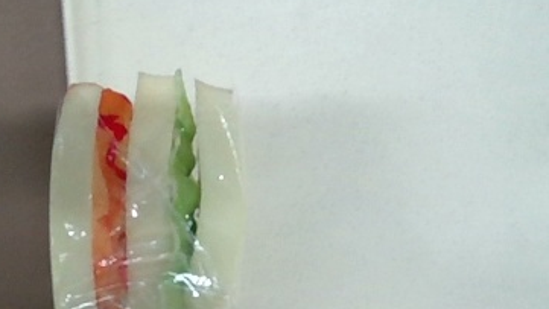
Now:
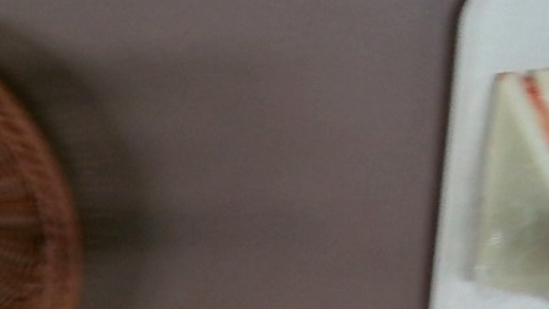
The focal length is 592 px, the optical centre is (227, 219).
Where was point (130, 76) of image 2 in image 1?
out of view
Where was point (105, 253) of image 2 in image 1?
out of view
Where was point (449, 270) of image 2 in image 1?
out of view
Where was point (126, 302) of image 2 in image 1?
out of view
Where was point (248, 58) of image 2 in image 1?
out of view
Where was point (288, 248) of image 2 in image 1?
out of view
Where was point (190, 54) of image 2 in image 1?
out of view
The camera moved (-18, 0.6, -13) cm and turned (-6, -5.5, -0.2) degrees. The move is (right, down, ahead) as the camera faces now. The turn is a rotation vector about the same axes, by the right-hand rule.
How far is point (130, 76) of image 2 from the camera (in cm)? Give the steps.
Same point in image 1: out of view, so can't triangulate
Depth by eye ≈ 39.0 cm
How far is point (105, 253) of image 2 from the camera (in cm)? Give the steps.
Same point in image 1: out of view, so can't triangulate
Depth by eye ≈ 44.1 cm
